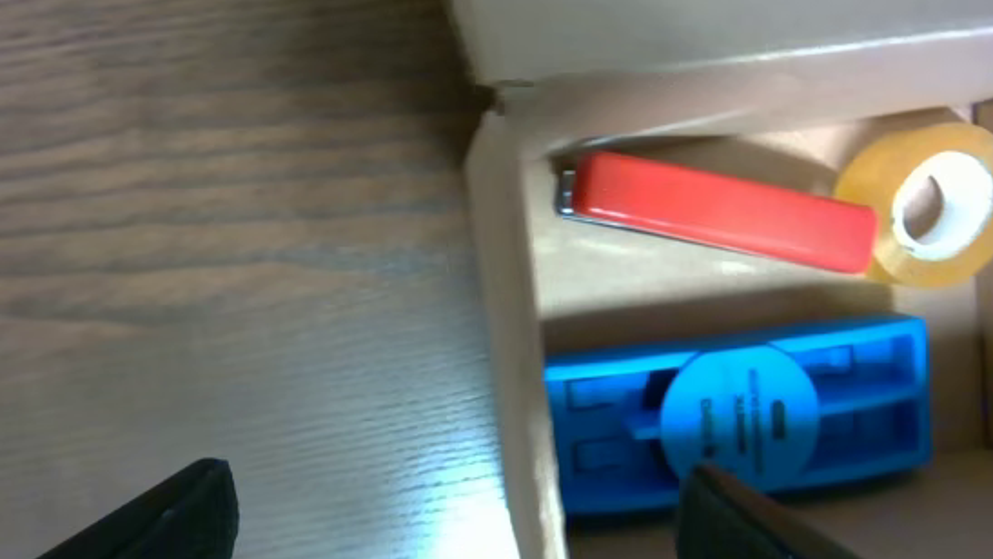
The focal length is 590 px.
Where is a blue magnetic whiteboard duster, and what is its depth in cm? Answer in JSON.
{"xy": [796, 403], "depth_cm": 19.3}
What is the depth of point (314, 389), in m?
0.21
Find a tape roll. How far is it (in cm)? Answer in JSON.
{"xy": [952, 155], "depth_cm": 19.3}
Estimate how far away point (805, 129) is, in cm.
21.1
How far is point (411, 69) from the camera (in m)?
0.20
